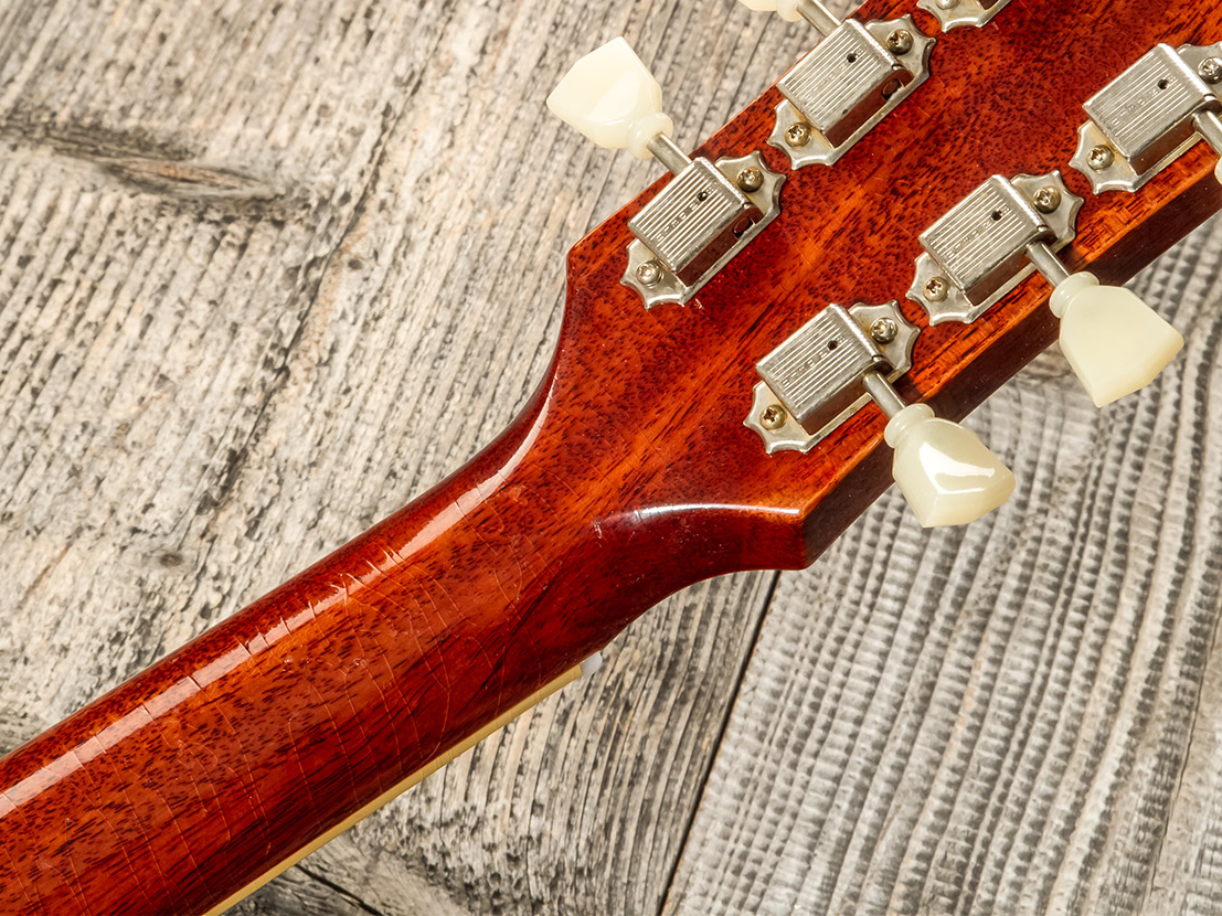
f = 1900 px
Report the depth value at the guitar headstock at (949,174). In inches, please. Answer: Roughly 15.4 in from the viewpoint.
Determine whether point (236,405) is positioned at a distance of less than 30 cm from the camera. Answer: no
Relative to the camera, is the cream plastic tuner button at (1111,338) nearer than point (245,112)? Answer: yes
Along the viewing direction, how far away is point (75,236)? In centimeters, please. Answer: Around 51.9 cm.
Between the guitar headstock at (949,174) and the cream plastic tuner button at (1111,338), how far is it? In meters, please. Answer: 0.053 m
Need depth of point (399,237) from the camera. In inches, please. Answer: 20.4 in.
